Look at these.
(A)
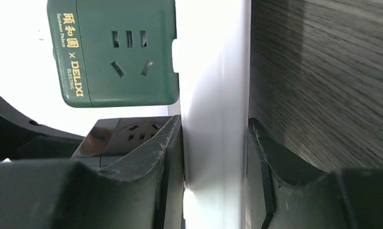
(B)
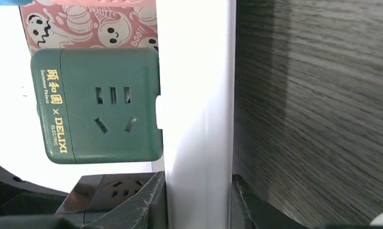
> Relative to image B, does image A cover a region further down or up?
down
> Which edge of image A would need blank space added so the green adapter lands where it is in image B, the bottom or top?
top
